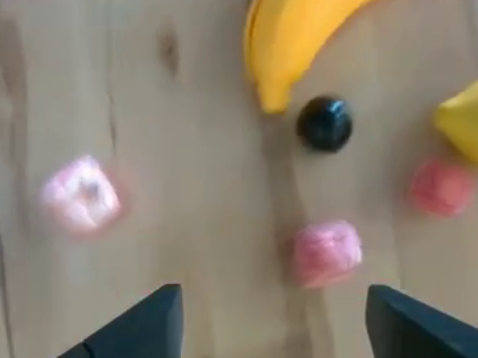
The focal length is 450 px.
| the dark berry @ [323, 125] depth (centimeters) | 18.2 |
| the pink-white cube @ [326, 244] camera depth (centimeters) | 18.1 |
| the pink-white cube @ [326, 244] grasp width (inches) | 1.1 |
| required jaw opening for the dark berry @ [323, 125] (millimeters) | 22 |
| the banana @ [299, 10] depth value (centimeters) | 16.9 |
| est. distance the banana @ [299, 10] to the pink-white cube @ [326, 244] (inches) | 3.6 |
